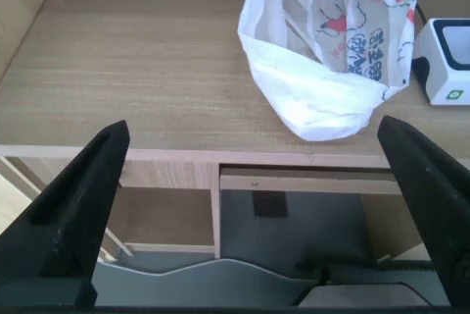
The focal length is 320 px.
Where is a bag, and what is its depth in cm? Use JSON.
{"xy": [325, 28], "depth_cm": 53.0}
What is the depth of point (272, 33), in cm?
47.2
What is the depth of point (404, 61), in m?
0.40
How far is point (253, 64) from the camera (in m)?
0.39
